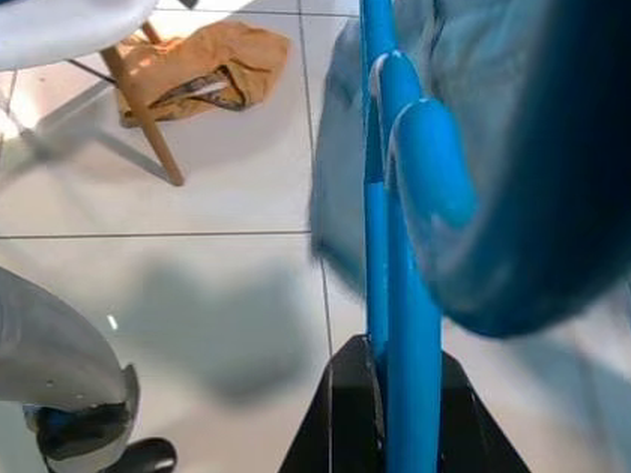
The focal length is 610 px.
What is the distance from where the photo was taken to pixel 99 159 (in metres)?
1.080

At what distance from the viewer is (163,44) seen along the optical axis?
1208mm

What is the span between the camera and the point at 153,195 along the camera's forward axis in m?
1.050

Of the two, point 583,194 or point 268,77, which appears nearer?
point 583,194

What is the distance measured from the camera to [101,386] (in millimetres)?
509

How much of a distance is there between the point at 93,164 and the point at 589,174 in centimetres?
111.1

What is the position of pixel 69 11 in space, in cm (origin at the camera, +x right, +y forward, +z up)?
(-28.5, 72.9, 26.1)

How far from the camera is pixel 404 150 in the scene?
0.215ft

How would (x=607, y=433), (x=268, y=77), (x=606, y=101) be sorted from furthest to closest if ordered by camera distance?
(x=268, y=77)
(x=607, y=433)
(x=606, y=101)

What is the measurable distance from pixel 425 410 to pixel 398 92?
46 mm

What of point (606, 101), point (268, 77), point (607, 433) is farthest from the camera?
point (268, 77)

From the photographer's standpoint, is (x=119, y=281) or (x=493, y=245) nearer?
(x=493, y=245)

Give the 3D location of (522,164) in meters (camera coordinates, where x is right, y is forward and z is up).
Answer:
(0.017, 0.051, 0.006)

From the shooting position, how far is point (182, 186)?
106.3 centimetres

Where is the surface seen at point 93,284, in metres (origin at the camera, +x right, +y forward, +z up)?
(-0.349, 0.961, -0.077)

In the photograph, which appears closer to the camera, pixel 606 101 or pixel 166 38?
pixel 606 101

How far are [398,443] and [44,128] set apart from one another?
1172mm

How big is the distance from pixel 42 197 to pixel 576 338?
914 mm

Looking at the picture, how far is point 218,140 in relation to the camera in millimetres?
1119

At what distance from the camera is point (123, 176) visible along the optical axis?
1.066m

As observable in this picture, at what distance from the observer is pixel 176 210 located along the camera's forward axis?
103.7cm

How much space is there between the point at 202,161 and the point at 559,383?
0.709 metres

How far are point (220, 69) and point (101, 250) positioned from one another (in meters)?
0.429
